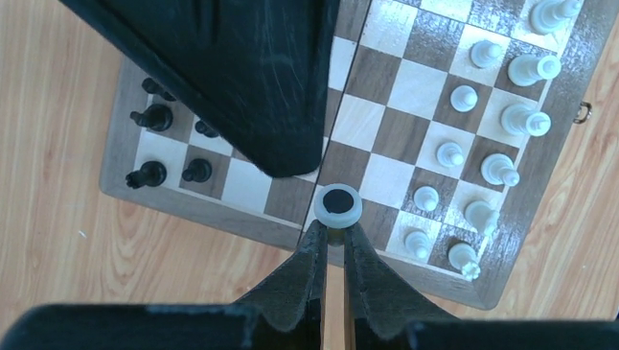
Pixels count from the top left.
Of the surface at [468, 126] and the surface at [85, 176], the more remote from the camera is the surface at [85, 176].
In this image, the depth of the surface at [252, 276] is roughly 320 millimeters.
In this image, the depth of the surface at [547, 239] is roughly 287 millimeters.
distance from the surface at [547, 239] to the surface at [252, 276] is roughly 221 millimeters
